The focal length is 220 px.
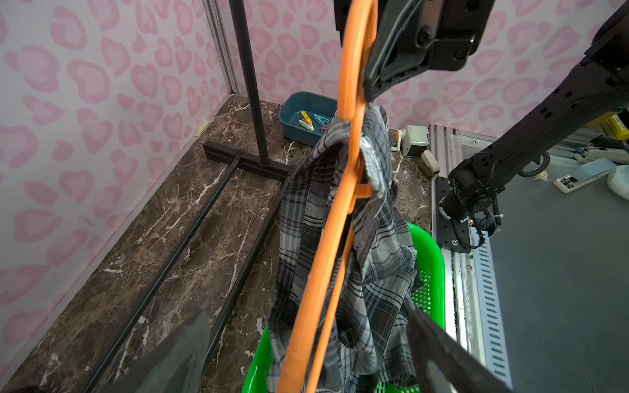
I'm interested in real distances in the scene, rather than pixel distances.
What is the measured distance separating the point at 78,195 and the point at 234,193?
0.306 meters

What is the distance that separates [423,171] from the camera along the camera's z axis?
0.640 meters

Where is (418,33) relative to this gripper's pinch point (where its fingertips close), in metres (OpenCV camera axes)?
(0.070, -0.145, 0.042)

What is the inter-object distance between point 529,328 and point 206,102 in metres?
0.997

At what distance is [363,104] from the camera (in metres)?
0.115

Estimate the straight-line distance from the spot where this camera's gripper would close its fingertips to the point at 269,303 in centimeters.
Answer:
39.1

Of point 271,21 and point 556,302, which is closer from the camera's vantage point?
point 556,302

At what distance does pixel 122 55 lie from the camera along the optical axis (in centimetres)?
46.7

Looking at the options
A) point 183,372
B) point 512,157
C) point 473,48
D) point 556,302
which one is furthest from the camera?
point 556,302

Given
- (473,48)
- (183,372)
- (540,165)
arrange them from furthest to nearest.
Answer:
(540,165) → (473,48) → (183,372)

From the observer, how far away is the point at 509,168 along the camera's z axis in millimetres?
400

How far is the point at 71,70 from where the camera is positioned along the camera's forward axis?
0.394 metres

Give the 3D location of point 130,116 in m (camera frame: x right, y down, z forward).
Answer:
(-0.412, -0.173, 0.514)

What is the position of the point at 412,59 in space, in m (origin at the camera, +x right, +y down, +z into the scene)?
(0.068, -0.083, 0.142)

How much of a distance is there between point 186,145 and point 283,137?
0.295 m

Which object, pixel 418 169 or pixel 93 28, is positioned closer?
pixel 93 28

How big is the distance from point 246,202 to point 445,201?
1.631 ft

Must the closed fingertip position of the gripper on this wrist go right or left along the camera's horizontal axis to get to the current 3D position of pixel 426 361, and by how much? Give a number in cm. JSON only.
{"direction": "right", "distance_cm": 4.5}

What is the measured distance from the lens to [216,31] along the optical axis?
27.20 inches

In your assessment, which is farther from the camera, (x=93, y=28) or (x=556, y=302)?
(x=556, y=302)

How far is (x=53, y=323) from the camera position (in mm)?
421

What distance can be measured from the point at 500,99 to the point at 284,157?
2.115 feet

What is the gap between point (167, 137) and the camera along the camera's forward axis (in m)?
0.624

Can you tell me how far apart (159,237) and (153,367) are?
548 millimetres

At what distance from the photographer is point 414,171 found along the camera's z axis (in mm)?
639

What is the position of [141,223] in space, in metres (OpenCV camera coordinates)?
(-0.402, 0.062, 0.534)

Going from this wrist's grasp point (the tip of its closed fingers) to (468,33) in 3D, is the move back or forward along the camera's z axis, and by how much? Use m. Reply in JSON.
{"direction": "forward", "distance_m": 0.043}
